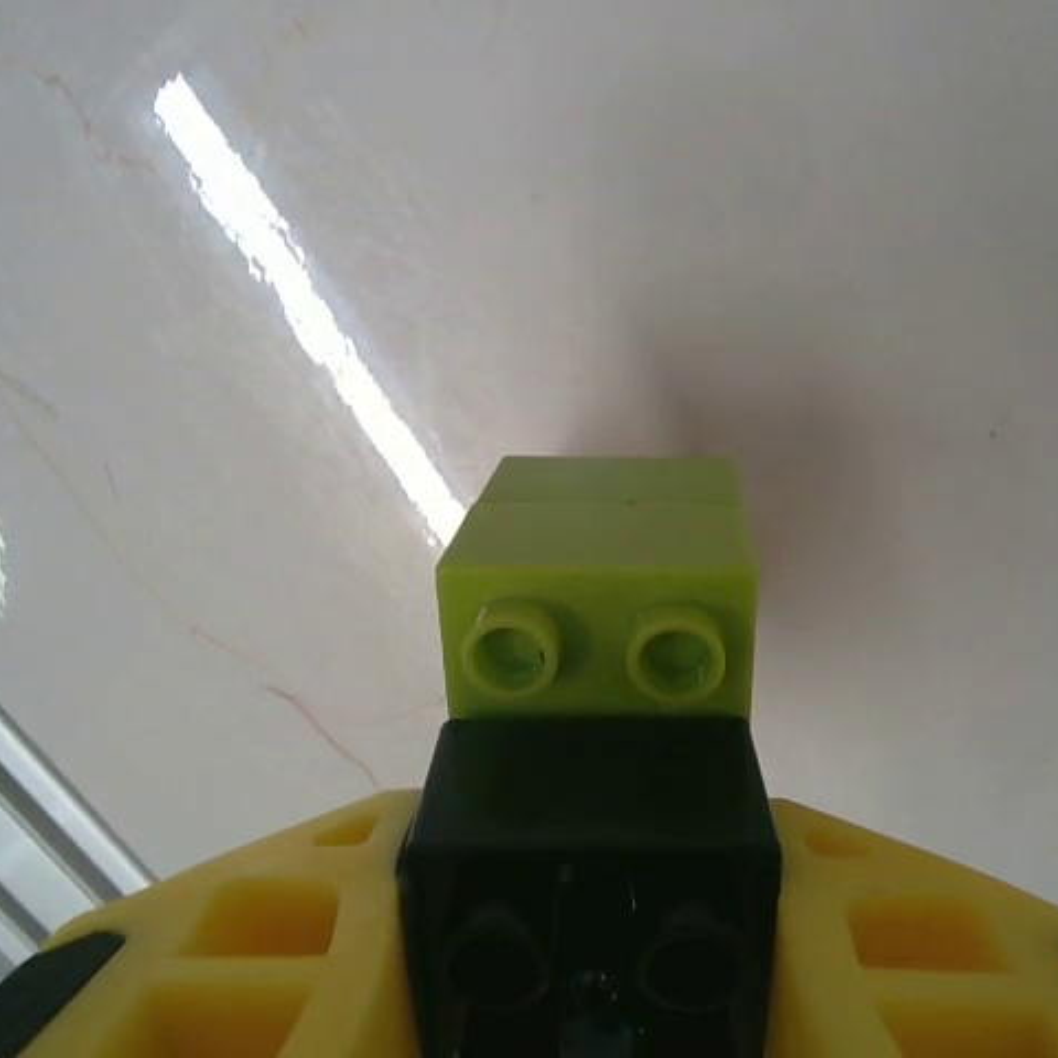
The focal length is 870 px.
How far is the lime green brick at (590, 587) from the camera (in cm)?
8.3
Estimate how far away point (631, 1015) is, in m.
0.074
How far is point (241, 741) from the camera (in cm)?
19.6
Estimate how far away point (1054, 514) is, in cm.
15.5
